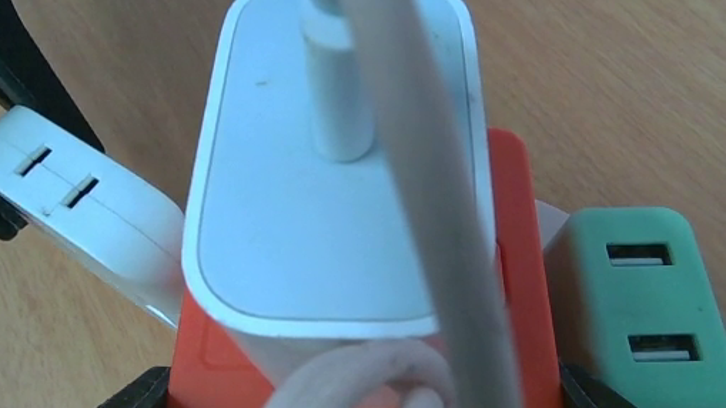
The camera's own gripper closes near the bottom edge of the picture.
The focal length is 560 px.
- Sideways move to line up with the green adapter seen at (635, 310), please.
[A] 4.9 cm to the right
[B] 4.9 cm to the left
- [A] 4.9 cm to the right
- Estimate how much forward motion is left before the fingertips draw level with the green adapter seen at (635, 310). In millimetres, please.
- 11 mm
